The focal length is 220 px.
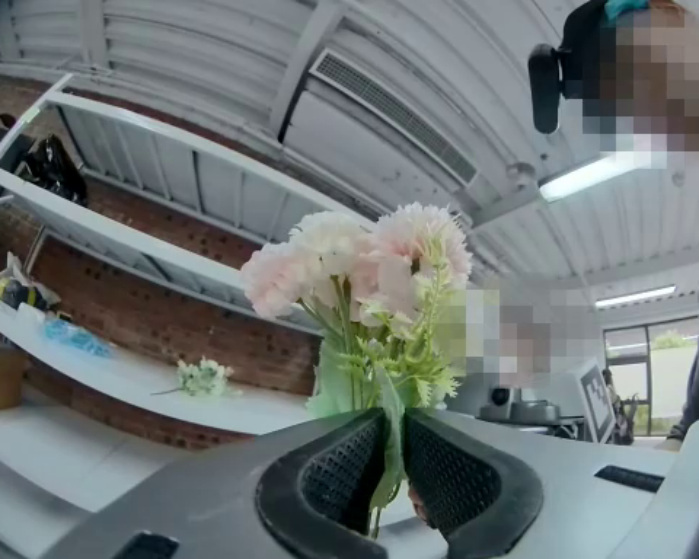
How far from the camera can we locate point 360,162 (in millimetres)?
1468

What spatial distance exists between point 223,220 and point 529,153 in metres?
2.11

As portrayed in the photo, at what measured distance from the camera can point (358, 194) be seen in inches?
64.73

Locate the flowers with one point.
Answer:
(382, 261)

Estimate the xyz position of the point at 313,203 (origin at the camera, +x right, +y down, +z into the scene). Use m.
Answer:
(-0.145, -0.303, 0.872)

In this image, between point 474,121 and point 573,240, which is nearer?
point 474,121

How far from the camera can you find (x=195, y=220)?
1.21 metres

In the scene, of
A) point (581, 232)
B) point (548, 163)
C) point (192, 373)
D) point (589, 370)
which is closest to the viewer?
point (589, 370)

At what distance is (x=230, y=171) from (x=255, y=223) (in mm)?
376

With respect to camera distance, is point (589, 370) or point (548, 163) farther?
point (548, 163)

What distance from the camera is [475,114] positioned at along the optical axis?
1160 millimetres

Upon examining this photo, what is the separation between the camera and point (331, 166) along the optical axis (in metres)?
1.56

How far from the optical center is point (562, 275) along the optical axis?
2.26 metres

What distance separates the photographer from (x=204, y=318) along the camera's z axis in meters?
1.12

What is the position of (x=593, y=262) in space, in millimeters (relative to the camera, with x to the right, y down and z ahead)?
(3036, -313, 1797)

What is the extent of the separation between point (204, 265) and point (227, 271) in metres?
0.07

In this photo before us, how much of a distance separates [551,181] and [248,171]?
5.326 ft

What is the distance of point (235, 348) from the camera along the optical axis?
45.14 inches
